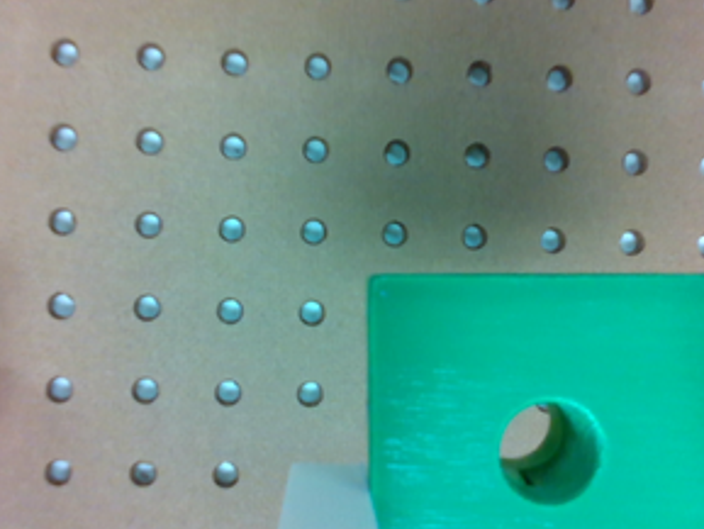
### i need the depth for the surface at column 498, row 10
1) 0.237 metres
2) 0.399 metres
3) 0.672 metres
1) 0.237 metres

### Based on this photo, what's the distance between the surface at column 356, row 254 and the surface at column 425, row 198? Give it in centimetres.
2.8 centimetres.

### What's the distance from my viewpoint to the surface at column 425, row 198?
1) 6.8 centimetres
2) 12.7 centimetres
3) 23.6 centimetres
3) 23.6 centimetres

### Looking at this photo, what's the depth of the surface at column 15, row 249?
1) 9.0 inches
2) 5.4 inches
1) 9.0 inches

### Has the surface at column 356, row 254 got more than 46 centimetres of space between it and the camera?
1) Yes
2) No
2) No

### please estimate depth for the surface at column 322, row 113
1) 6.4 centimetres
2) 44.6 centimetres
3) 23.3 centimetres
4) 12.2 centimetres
3) 23.3 centimetres

